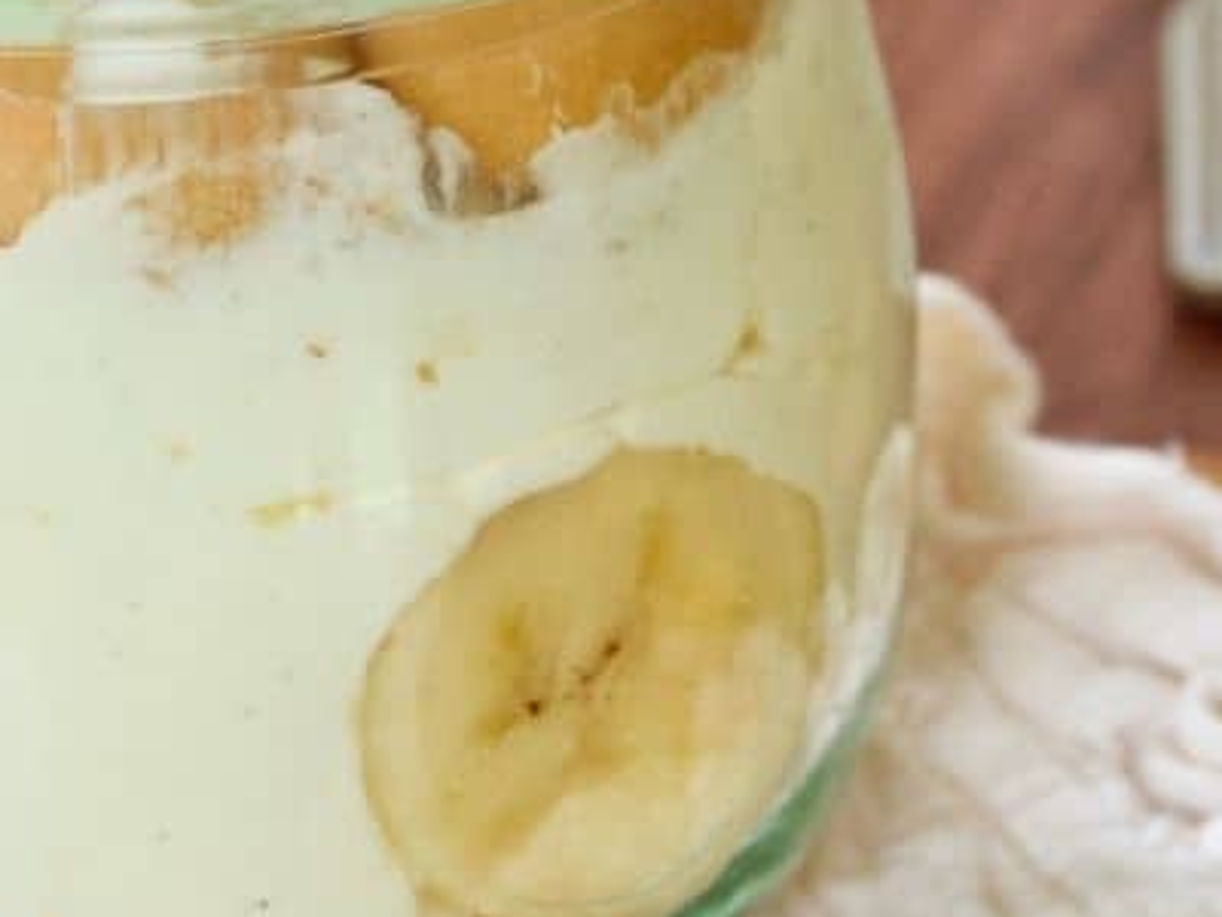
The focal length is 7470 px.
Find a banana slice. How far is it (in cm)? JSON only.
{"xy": [600, 695], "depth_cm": 46.7}
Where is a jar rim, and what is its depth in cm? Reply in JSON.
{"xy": [123, 10], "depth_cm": 43.9}
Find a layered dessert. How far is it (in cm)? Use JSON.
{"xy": [123, 209], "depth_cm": 44.6}
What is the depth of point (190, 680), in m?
0.453
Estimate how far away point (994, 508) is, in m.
0.550
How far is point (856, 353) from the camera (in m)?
0.482
